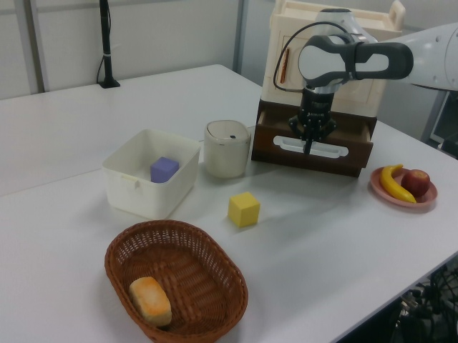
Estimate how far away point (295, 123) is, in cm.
108.2
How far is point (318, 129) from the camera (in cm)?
108.6
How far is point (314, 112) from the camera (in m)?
1.039
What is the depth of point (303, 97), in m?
1.052
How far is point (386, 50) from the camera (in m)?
0.733
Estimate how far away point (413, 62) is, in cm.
71.3
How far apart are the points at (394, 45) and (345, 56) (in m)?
0.097
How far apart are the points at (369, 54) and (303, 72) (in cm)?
15.8
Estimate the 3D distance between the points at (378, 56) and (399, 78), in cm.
5.2
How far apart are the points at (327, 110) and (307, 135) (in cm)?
8.8
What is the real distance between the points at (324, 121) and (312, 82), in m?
0.215
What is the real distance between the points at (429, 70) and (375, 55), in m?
0.093
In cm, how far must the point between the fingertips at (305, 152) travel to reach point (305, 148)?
2.1
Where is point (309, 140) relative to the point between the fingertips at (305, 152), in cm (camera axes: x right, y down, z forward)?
0.6, -3.0, -1.9
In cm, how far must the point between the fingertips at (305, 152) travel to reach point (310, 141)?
3.6
